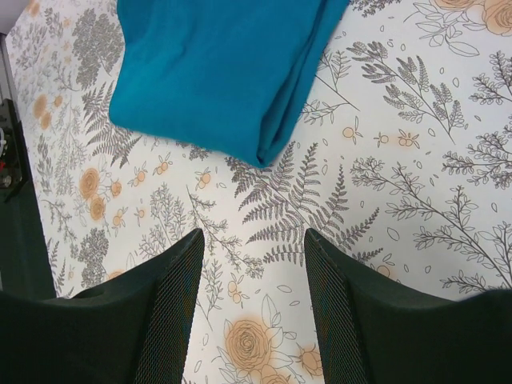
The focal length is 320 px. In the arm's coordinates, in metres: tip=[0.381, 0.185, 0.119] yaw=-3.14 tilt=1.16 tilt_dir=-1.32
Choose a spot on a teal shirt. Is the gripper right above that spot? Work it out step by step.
Teal shirt: pixel (218, 74)
Where the gripper would land: (322, 247)
Error right in the picture ~ -0.077 m
Error up in the picture ~ 0.151 m
Picture right, in the arm's axes = (cos(yaw), sin(yaw)) = (cos(-3.14), sin(-3.14)) = (-1.000, -0.002)
Picture up, in the arm's axes = (-sin(yaw), cos(yaw)) = (0.002, -1.000)
Move = error right * picture right + error up * picture up = -0.077 * (-1.000, -0.002) + 0.151 * (0.002, -1.000) = (0.077, -0.151) m
Goal = tip + move = (0.381, 0.185) + (0.077, -0.151) = (0.458, 0.034) m
Length of the move = sqrt(0.077**2 + (-0.151)**2) = 0.169 m
Lined up (within 0.02 m)? 0.169 >= 0.02, so no
